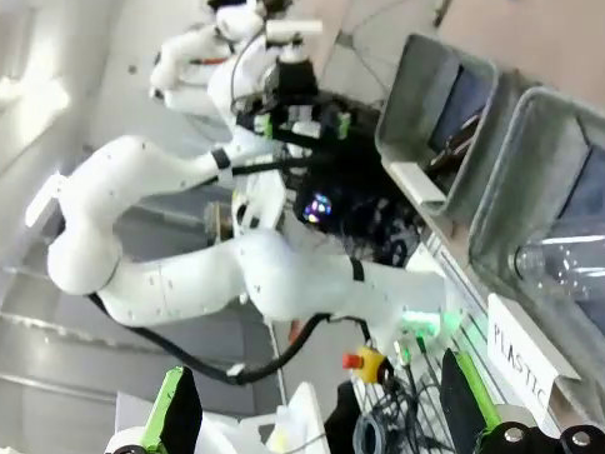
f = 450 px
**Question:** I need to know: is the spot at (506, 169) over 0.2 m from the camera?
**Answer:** Yes.

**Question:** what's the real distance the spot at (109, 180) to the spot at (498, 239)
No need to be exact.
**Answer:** About 0.60 m.

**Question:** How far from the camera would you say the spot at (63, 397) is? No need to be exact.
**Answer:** About 2.99 m.

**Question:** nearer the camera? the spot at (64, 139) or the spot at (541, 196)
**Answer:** The spot at (541, 196).

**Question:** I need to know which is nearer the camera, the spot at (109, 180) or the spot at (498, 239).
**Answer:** The spot at (498, 239).

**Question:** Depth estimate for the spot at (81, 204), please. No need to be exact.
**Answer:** About 0.70 m.

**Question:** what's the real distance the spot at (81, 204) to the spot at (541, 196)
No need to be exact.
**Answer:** About 0.68 m.

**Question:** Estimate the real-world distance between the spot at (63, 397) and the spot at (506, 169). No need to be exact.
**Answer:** About 3.52 m.

